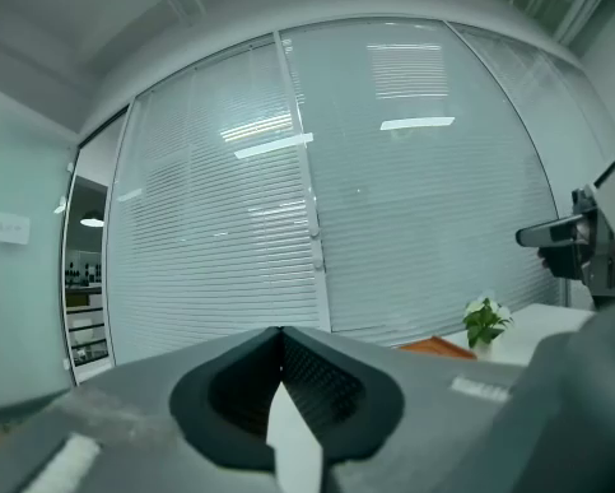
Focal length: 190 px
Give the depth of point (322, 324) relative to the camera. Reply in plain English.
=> About 0.578 m.
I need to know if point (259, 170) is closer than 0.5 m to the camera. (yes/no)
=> No.
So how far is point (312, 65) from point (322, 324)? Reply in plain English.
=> They're about 0.987 m apart.
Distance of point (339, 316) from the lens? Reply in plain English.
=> Roughly 0.577 m from the viewpoint.
